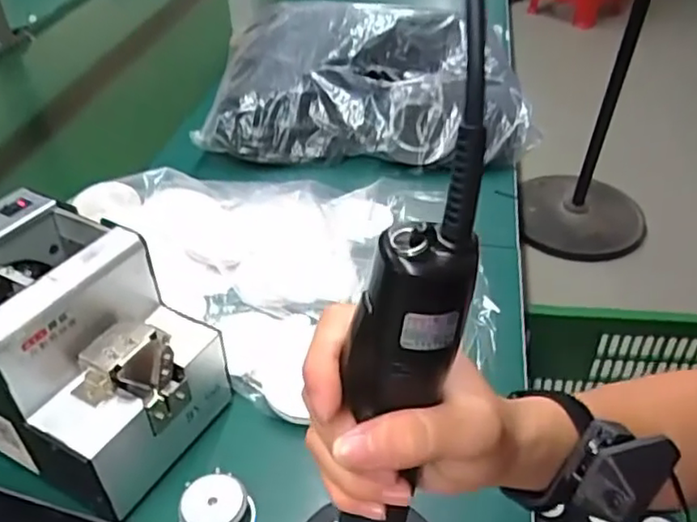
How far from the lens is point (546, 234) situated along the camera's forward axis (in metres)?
1.841

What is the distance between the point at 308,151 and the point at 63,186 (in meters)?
0.696

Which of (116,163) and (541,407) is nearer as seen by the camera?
(541,407)

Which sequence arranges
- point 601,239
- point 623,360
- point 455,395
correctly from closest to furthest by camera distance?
point 455,395 → point 623,360 → point 601,239

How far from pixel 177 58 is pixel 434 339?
106.1cm

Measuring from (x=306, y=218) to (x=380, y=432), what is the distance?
1.411ft

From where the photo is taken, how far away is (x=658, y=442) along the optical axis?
33.3 cm

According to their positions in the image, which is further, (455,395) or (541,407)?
(541,407)

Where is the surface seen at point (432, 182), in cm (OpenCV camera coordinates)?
(10.2, -9.4, 76.3)

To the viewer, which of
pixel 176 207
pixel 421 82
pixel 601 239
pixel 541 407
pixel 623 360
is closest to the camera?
pixel 541 407

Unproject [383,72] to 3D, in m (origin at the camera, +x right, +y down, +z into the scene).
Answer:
(0.047, -0.251, 0.856)

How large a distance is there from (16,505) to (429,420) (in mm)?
336

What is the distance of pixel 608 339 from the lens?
1070 millimetres

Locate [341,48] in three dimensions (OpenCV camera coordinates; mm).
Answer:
(-9, -281, 856)

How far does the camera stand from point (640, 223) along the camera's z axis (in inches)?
73.19

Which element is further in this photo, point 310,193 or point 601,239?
point 601,239

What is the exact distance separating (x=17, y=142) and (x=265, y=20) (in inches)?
21.83

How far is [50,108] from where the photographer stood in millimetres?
1179

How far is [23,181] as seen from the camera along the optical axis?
1213 mm

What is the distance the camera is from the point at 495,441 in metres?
0.254

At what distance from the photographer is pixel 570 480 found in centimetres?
32.4

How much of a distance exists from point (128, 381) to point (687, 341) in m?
0.969

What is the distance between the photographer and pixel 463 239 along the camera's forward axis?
8.78 inches
